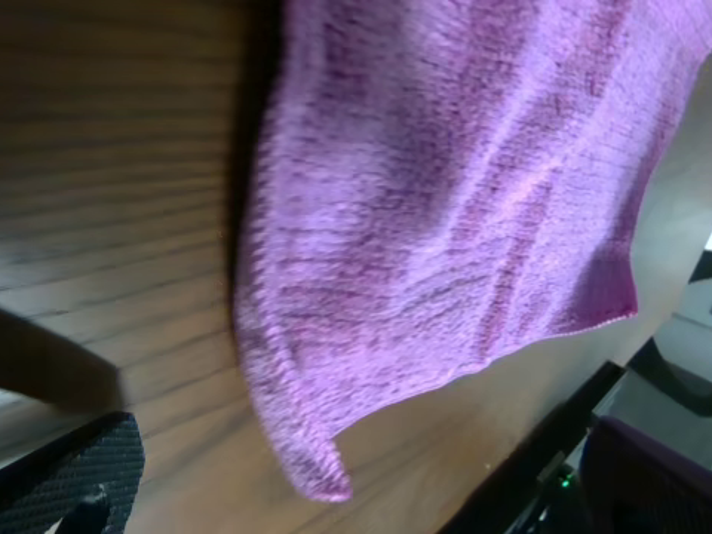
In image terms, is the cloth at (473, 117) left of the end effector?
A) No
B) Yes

A

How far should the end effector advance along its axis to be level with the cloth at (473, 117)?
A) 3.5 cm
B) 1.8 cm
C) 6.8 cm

C

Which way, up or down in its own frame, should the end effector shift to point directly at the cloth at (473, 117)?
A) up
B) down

A

